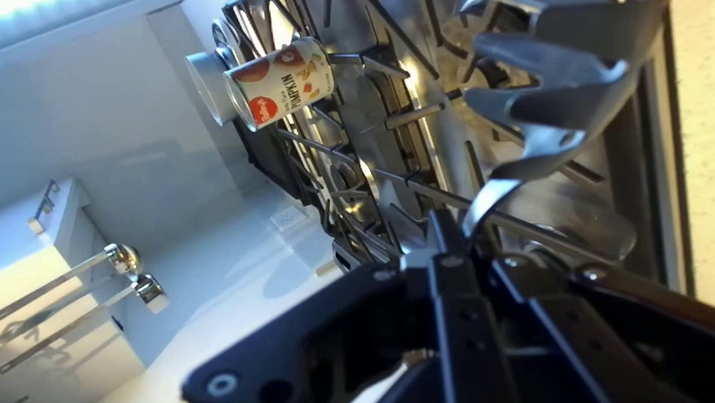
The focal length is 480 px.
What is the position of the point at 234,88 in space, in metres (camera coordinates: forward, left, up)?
(0.539, 0.138, 0.128)

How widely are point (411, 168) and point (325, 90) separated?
0.470 ft

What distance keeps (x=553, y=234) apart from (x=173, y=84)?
1.421 m

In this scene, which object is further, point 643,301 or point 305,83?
point 305,83

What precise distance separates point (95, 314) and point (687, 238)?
961 mm

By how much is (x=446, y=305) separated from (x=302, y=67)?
19.15 inches

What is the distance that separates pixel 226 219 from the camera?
148.0cm

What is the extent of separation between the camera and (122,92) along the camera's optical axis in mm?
1459

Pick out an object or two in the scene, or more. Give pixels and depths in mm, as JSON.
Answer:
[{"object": "metal pasta server", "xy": [557, 63], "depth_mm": 140}]

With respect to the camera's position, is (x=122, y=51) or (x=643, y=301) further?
(x=122, y=51)

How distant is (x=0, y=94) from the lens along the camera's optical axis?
1.330 meters

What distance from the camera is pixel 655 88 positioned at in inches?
10.58

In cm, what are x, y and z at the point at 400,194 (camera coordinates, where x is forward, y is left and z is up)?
(65.6, -5.9, 1.0)

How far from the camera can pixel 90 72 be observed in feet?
4.626

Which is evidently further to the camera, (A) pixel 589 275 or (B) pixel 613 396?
(A) pixel 589 275

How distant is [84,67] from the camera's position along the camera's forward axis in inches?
55.18

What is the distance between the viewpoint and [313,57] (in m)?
0.553

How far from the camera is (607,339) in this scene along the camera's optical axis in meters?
0.090
